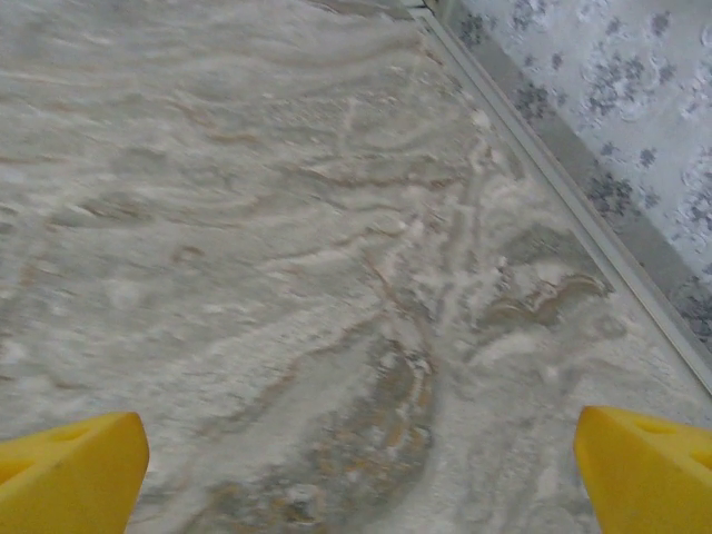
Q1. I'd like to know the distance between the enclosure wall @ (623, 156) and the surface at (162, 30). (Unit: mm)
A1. ~366 millimeters.

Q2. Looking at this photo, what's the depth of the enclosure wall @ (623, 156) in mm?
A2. ~329 millimeters.

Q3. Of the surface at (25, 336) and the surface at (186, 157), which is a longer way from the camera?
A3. The surface at (186, 157).

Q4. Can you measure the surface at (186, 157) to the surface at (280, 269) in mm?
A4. ~100 millimeters.

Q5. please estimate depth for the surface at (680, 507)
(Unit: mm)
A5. ~66 millimeters.

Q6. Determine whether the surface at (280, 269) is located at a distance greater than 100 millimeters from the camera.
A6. Yes.

